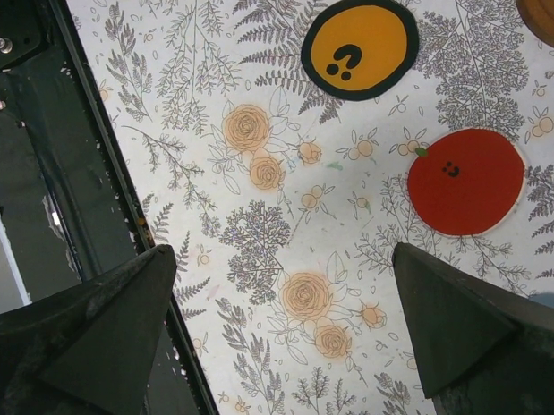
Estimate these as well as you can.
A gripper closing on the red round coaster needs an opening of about 3 in.
